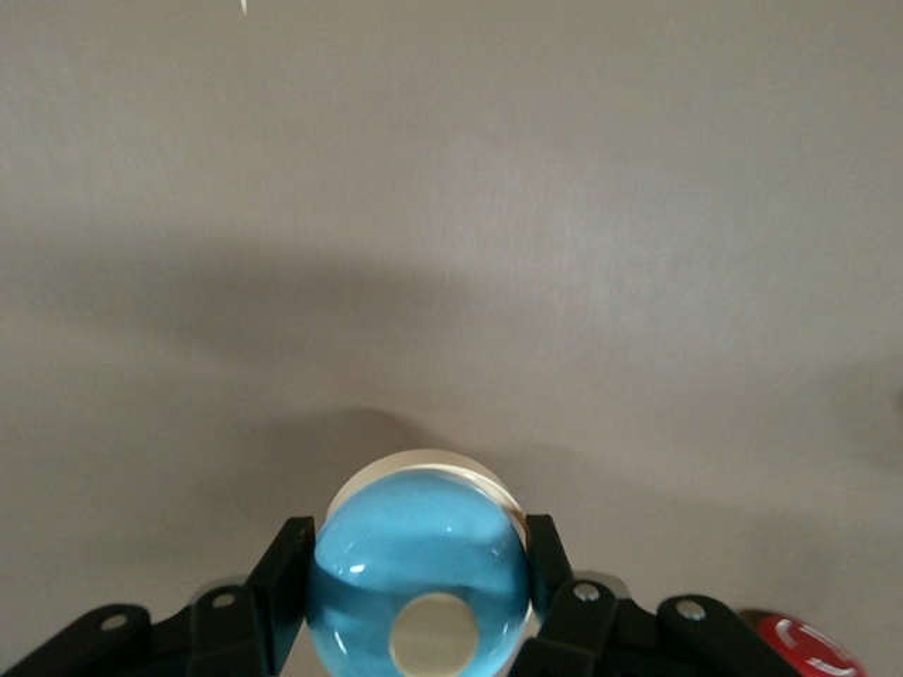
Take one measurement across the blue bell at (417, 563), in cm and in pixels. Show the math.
Real span ~ 5.4 cm
Edges: (311, 563), (528, 563)
Span in pixels = 528 - 311 = 217 px
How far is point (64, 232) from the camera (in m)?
0.201
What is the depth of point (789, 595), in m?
0.227
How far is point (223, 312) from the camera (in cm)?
20.6
